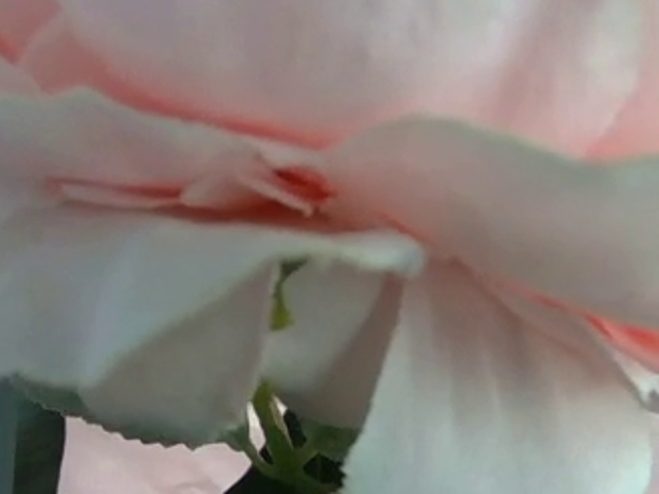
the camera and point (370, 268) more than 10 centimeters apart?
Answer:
No.
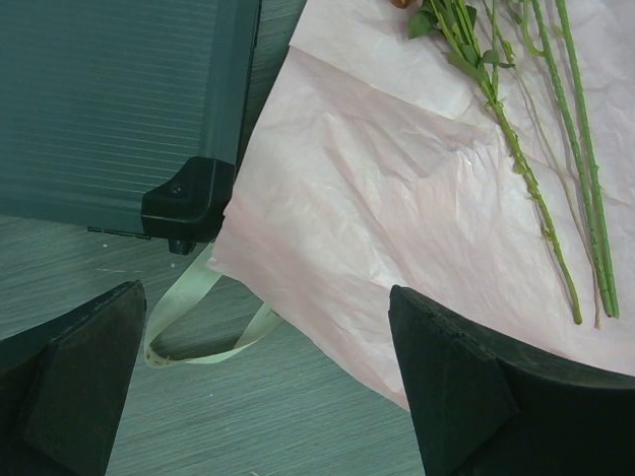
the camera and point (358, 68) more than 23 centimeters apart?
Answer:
Yes.
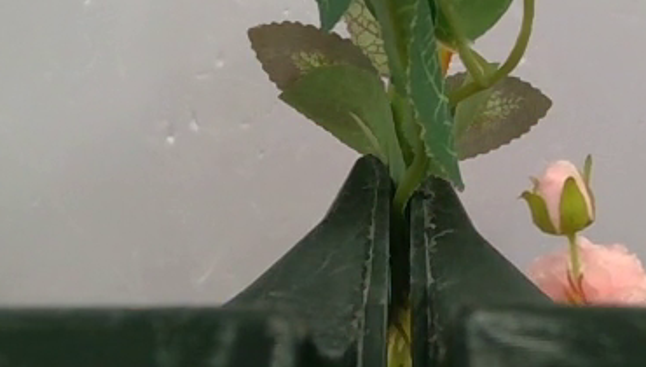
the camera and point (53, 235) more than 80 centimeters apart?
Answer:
No.
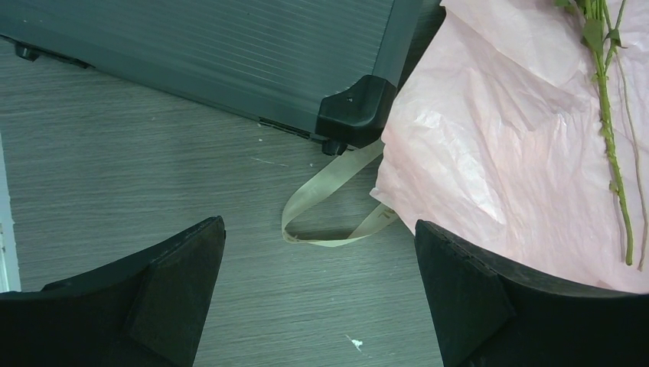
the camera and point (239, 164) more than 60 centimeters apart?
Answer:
No.
